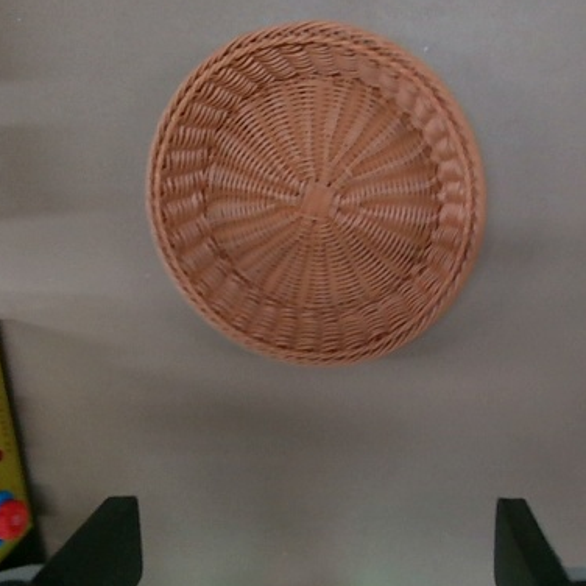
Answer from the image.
[request] how wide the basket is (metres)?
[reply] ~0.289 m
[request] distance from camera to the basket (metres)?
[reply] ~0.554 m
